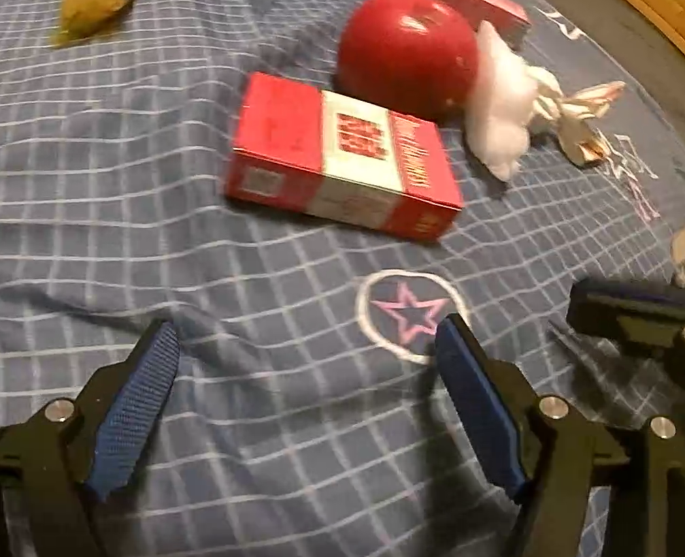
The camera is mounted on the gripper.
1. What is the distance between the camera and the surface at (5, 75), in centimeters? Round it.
It's 15 cm away.
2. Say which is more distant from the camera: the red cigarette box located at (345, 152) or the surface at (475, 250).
The surface at (475, 250) is further away.
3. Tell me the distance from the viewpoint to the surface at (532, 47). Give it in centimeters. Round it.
Maybe 38 cm.
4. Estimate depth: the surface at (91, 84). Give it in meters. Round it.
The surface at (91, 84) sits about 0.16 m away.
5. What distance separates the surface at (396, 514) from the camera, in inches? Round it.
It's roughly 4 in from the lens.
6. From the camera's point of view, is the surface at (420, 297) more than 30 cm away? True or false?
False
